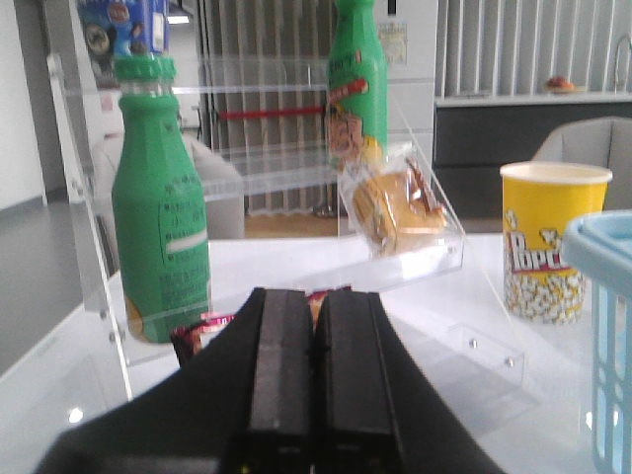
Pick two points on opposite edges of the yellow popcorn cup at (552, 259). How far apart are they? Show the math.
Physical size ~ 20.5 cm
Opposite edges: (550, 323), (556, 162)
Apparent size = sqrt((556 - 550)**2 + (323 - 162)**2) = 161 px
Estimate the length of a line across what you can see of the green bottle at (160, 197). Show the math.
Physical size ~ 6.2 cm
Opposite edges: (113, 203), (202, 192)
Apparent size = sqrt((202 - 113)**2 + (203 - 192)**2) = 90 px
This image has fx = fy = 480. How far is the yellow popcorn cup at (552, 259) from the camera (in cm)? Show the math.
Distance = focal length * physical size / apparent size = 480 * 20.5 / 161 = 61.1 cm
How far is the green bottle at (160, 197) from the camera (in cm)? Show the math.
Distance = focal length * physical size / apparent size = 480 * 6.2 / 90 = 33.1 cm
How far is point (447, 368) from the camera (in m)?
0.503
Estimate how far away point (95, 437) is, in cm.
6.3
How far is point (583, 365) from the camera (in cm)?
49.8
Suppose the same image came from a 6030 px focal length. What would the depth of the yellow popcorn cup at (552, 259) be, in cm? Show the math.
Distance = focal length * physical size / apparent size = 6030 * 20.5 / 161 = 767.8 cm
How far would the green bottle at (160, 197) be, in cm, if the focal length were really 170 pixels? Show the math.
Distance = focal length * physical size / apparent size = 170 * 6.2 / 90 = 11.7 cm
